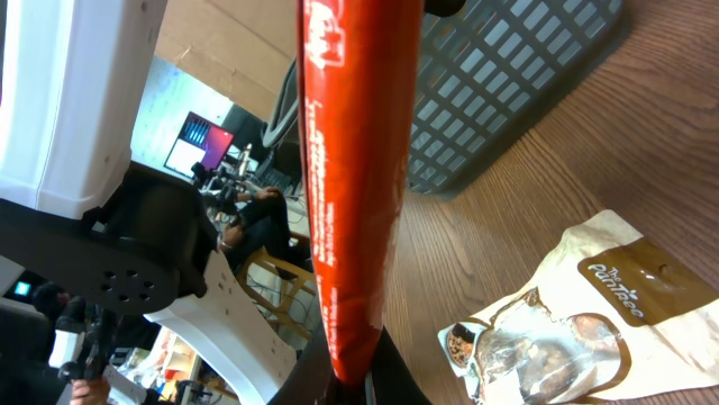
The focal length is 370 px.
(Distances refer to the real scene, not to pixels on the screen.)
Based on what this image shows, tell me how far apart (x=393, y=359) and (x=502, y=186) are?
454 mm

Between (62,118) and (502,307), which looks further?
(502,307)

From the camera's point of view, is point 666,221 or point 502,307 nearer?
point 666,221

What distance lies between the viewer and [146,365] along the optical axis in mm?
1731

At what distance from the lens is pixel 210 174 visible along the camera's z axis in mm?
2464

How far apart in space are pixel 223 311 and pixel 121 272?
9.2cm

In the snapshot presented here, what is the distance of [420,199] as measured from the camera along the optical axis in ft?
2.05

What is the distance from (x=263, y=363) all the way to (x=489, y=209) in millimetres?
331

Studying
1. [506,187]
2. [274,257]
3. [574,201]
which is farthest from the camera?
[274,257]

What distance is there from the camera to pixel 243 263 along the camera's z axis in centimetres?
201.0

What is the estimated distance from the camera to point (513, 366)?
0.33 meters

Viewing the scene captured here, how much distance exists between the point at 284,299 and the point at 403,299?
2034 millimetres

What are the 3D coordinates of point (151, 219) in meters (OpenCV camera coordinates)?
(-0.140, 0.013, 0.247)

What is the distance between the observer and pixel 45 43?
6.56 inches

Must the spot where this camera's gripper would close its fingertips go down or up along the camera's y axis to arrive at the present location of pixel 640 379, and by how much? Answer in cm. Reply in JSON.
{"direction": "down", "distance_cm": 9.6}

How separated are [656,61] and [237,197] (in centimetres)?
213.7

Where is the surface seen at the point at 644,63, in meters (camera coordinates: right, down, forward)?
(0.310, -0.148, 0.389)

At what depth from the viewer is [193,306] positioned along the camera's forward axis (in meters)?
0.28

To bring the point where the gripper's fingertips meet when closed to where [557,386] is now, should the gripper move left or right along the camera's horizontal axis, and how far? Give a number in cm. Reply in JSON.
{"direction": "right", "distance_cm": 16.3}

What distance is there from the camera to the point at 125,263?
229 millimetres

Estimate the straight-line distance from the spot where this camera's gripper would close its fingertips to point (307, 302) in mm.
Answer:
2443

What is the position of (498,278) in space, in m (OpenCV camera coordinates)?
(0.164, 0.090, 0.422)

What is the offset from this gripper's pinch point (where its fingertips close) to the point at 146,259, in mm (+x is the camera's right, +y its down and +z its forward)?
(-133, 2, 135)

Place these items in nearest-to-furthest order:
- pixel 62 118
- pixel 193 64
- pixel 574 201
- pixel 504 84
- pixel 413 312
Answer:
pixel 62 118, pixel 574 201, pixel 504 84, pixel 413 312, pixel 193 64

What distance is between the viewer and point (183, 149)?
8.703ft

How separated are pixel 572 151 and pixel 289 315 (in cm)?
222.6

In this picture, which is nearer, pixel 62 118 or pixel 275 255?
pixel 62 118
